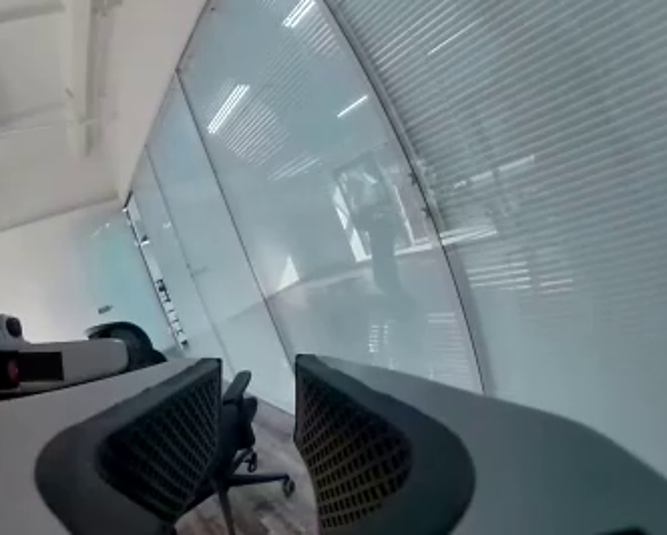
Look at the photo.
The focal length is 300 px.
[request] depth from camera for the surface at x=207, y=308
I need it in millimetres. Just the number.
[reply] 2558
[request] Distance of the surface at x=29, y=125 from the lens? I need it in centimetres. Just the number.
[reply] 205.9
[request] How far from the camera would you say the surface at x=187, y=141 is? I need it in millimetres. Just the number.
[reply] 1701
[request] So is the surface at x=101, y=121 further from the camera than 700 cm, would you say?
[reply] nope
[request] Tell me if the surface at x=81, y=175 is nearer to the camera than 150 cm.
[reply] nope
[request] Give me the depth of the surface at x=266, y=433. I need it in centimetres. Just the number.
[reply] 195.6
